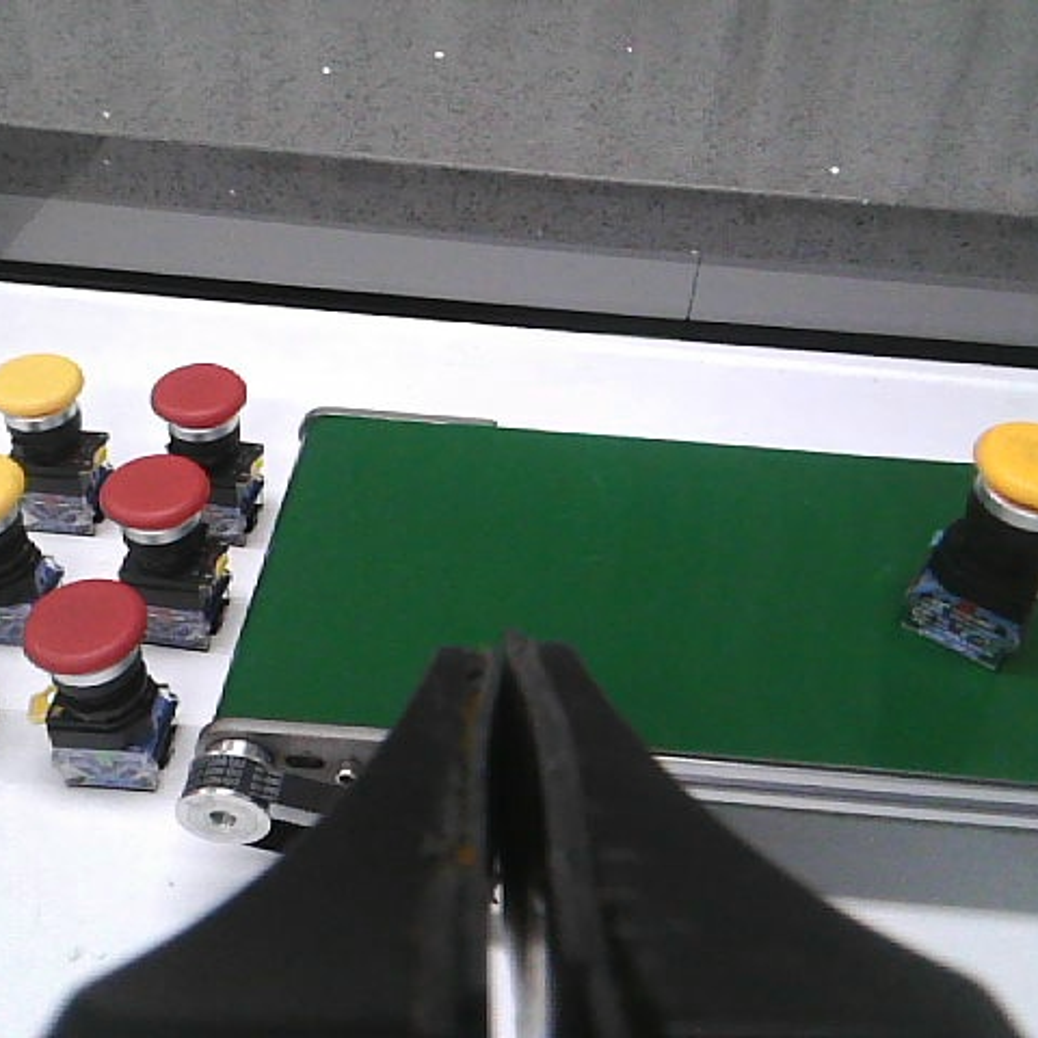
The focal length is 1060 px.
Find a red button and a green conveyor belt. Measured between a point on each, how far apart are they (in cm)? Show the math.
Red button: pixel (87, 626), depth ≈ 34.0 cm
Green conveyor belt: pixel (725, 582), depth ≈ 37.4 cm
Gap across the image ≈ 21.2 cm
Depth gap = 37.4 − 34.0 = 3.4 cm
Straight-line distance = √(gap across the image² + depth gap²) = √(21.2² + 3.4²) = 21.5 cm
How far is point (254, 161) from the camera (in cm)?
55.7
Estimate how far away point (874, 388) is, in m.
0.580
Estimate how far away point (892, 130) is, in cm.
60.6
